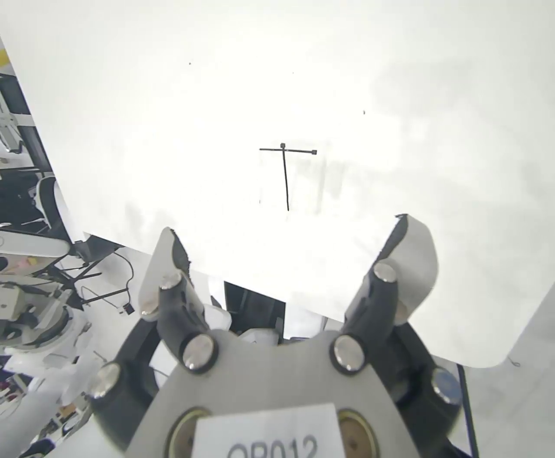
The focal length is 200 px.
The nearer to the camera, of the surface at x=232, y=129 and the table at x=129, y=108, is the surface at x=232, y=129.
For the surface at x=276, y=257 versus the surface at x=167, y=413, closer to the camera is the surface at x=167, y=413.
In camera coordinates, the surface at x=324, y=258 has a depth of 28 cm.
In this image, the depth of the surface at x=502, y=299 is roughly 21 cm.
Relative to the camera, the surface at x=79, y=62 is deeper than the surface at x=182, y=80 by 6 cm.
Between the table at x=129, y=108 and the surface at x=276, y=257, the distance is 37 cm.
